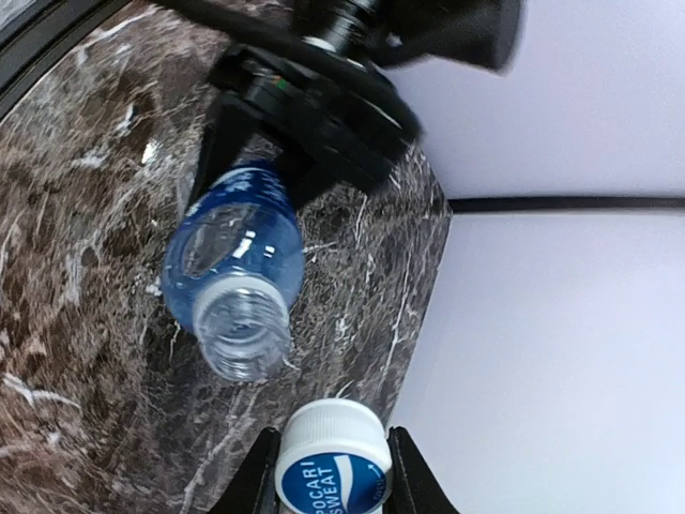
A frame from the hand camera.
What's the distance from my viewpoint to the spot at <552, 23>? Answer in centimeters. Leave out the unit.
40.7
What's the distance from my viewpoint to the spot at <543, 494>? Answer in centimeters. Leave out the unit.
44.3
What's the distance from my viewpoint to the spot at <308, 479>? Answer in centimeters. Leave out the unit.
7.5
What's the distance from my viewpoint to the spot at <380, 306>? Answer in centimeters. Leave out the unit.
58.8
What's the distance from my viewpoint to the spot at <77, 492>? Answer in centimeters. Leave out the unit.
22.5
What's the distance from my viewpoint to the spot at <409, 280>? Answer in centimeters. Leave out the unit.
66.3
